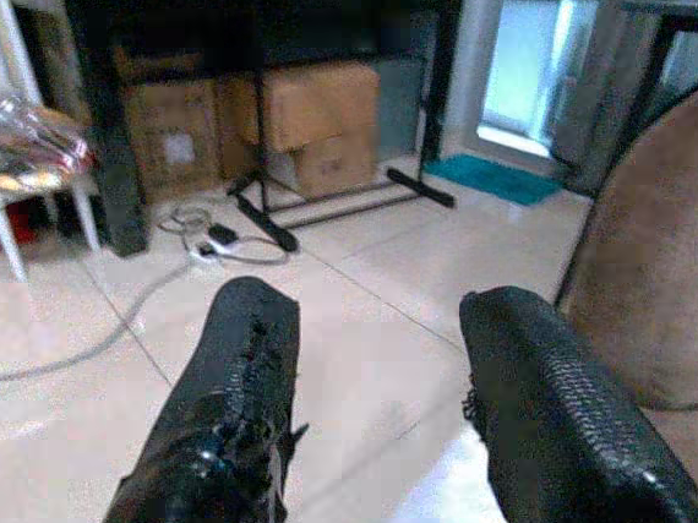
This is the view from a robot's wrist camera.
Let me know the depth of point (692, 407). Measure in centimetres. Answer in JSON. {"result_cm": 49.0}
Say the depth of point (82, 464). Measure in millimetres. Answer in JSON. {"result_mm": 834}
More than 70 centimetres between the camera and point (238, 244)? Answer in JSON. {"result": true}
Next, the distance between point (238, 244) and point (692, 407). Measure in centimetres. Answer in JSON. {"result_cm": 118.5}
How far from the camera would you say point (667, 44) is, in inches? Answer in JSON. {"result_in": 32.2}
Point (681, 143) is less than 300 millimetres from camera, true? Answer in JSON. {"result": false}
